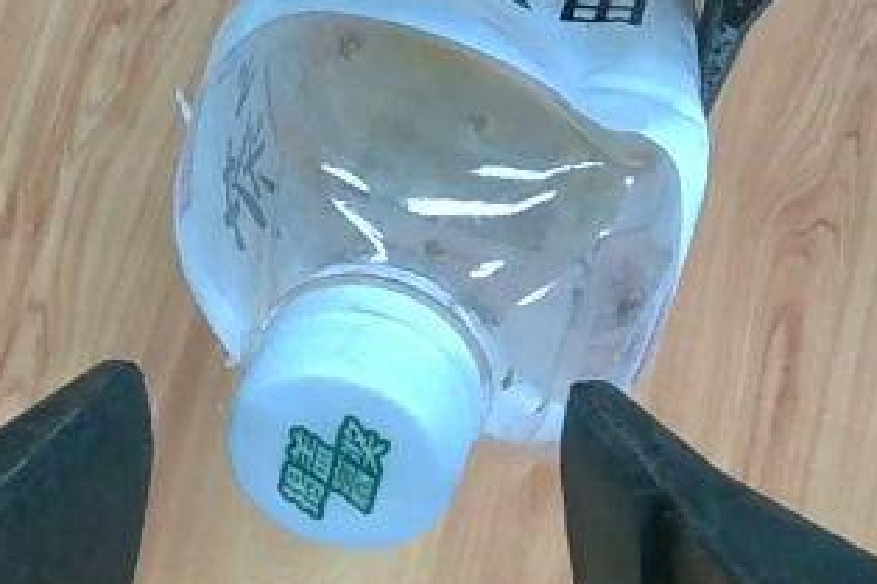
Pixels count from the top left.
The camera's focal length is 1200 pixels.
**Question:** What's the actual width across the white cap?
**Answer:** 3.0 centimetres

**Question:** distance the bottle seen at x=439, y=191 and the white cap seen at x=356, y=417
**Answer:** 4.5 centimetres

**Question:** So which is further, the bottle or the white cap?
**Answer:** The bottle

